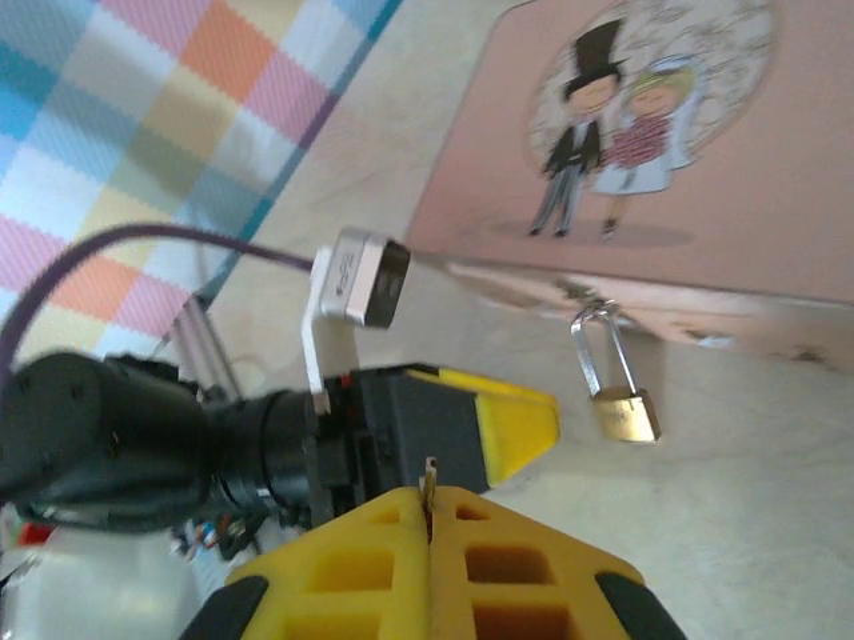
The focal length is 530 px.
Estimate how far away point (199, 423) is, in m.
0.23
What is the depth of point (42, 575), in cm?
76.1
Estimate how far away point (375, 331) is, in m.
0.45
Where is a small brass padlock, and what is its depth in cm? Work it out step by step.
Pixel: (623, 410)
Endpoints: (587, 383), (630, 369)
Apparent span = √((630 - 587)² + (383 - 369)²) = 45 px
True span ≈ 2.4 cm
Distance from the camera = focal length × true span / apparent span = 530 × 2.4 / 45 = 28.3 cm
